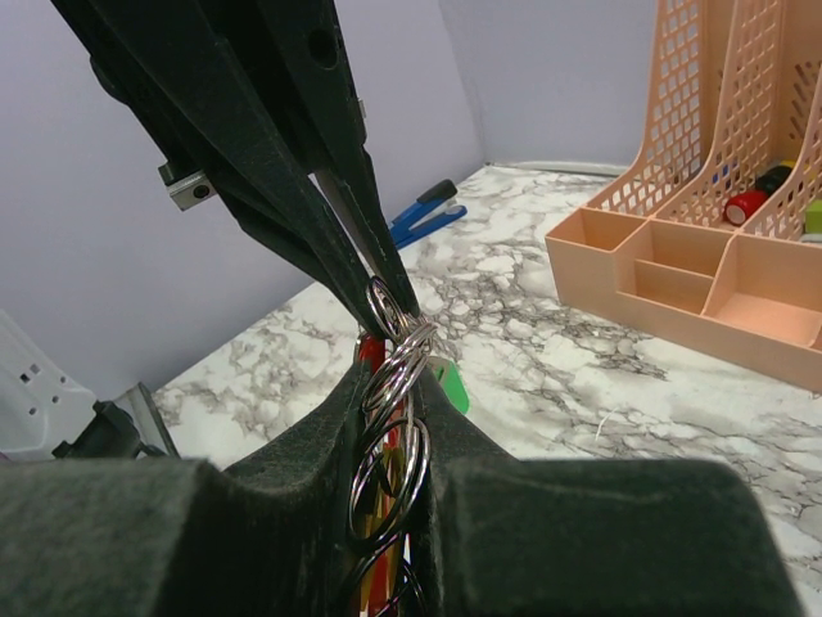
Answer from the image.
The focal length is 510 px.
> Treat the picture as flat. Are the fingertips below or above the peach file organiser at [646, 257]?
below
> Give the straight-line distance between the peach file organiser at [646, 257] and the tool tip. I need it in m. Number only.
0.428
